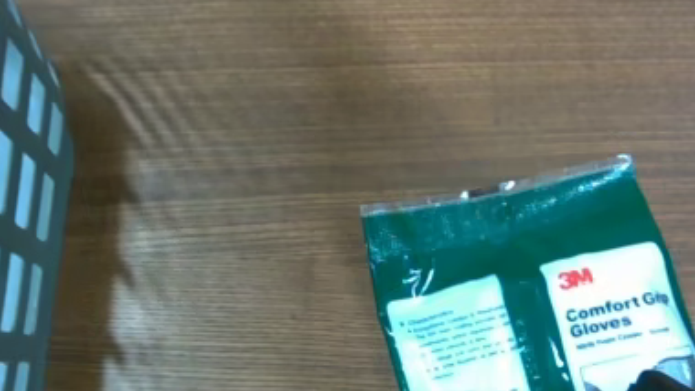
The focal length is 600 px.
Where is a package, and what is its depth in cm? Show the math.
Pixel: (531, 306)
Endpoints: (400, 385), (690, 327)
Apparent size = √((690 − 400)² + (385 − 327)²) = 296 px
True size ≈ 12.9 cm
Distance = focal length × true size / apparent size = 600 × 12.9 / 296 = 26.1 cm
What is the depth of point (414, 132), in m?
0.30
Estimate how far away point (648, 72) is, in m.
0.31
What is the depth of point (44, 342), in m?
0.26
